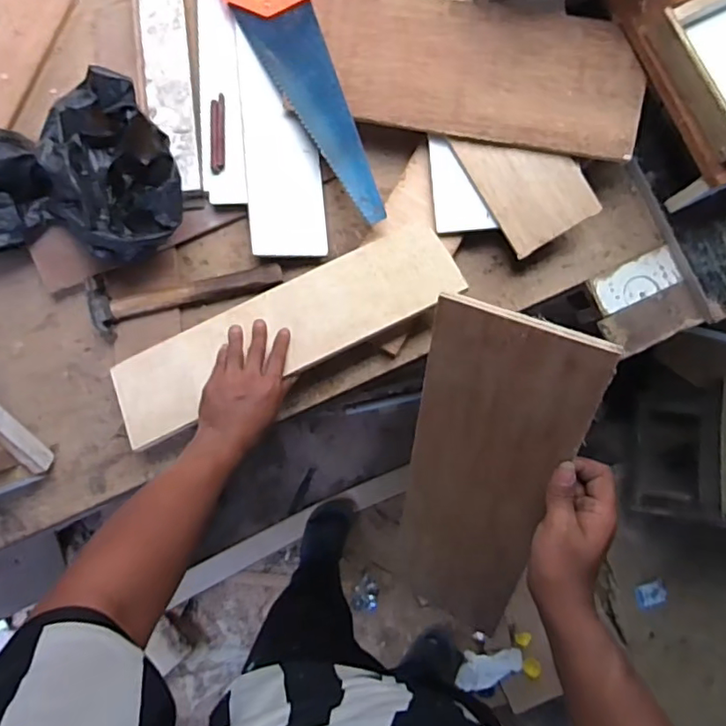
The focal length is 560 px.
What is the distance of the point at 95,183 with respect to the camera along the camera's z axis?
0.67 meters

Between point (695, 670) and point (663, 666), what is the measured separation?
0.246 ft

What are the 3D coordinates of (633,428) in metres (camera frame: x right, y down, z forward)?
(0.697, 0.169, 1.434)

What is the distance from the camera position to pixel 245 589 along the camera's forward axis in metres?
1.46

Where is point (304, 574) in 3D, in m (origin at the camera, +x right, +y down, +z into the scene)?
(-0.148, 0.535, 1.407)

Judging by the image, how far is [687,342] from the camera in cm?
149.1

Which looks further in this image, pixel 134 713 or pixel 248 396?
pixel 248 396

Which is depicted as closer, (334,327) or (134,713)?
(134,713)

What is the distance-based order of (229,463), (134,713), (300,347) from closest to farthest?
1. (134,713)
2. (229,463)
3. (300,347)

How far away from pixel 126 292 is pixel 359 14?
0.48m

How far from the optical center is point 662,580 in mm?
1419

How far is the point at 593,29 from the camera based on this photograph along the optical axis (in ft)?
2.38

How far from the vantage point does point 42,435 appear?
72.9 cm

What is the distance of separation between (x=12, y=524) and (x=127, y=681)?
0.48m

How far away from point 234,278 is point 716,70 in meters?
0.71

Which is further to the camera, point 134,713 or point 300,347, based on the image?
point 300,347

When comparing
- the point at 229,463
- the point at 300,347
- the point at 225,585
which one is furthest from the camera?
the point at 225,585

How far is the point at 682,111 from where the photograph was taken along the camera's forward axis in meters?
0.69

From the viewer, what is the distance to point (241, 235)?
767 mm

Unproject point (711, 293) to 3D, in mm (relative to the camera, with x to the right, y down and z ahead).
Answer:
(482, -96, 770)

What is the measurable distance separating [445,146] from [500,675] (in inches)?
52.14

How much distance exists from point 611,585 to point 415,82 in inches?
51.56

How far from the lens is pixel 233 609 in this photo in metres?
1.45
